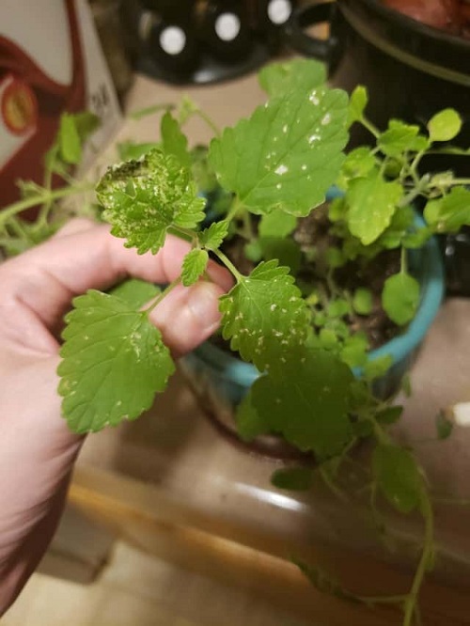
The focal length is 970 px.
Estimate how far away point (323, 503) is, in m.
0.506
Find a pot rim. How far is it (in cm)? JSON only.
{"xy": [389, 348], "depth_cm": 43.9}
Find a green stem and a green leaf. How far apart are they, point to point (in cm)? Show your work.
Green stem: pixel (163, 295), depth ≈ 36.9 cm
Green leaf: pixel (110, 362), depth ≈ 36.8 cm
Offset across the image ≈ 3.2 cm
Depth offset = 36.9 − 36.8 = 0.1 cm
Straight-line distance = √(offset across the image² + depth offset²) = √(3.2² + 0.1²) = 3.2 cm
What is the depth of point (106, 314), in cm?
37.5
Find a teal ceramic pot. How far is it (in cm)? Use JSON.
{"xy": [239, 374], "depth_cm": 43.5}
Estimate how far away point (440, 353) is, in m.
0.554
